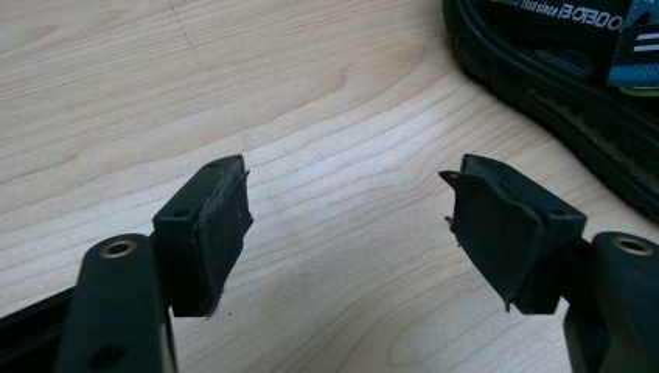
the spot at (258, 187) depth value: 13.9 centimeters
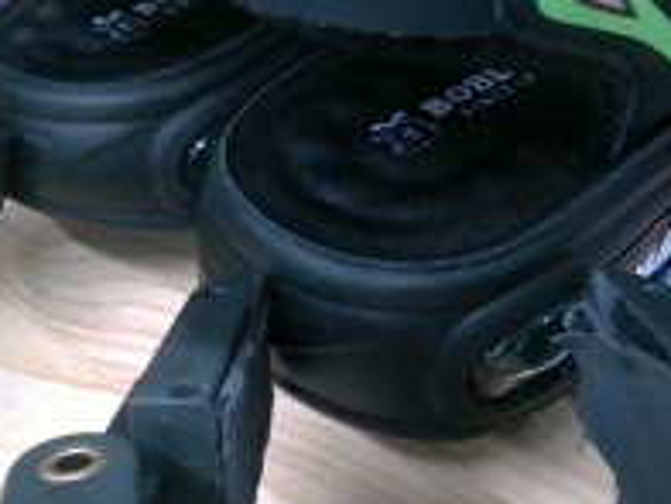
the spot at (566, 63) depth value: 9.7 centimeters
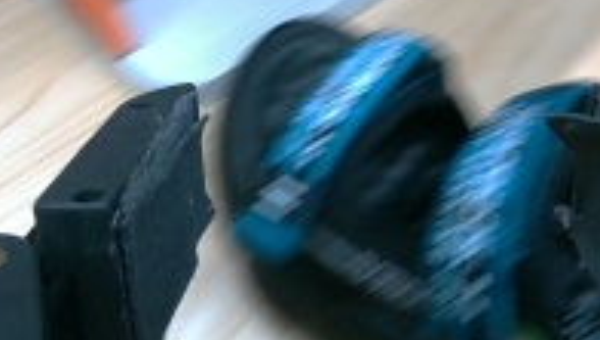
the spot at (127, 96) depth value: 24.9 centimeters
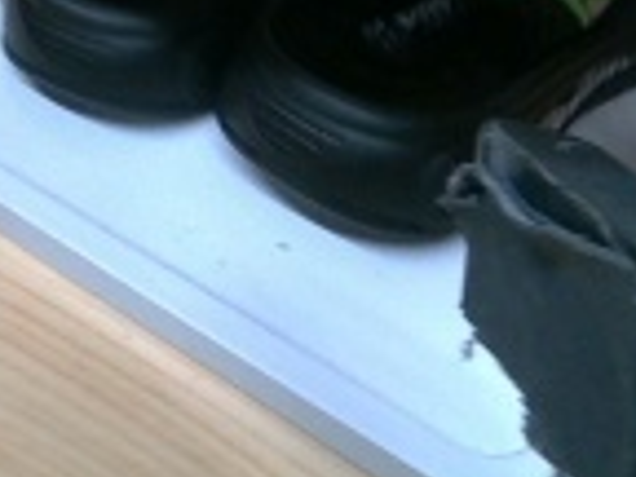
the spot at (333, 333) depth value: 21.1 centimeters
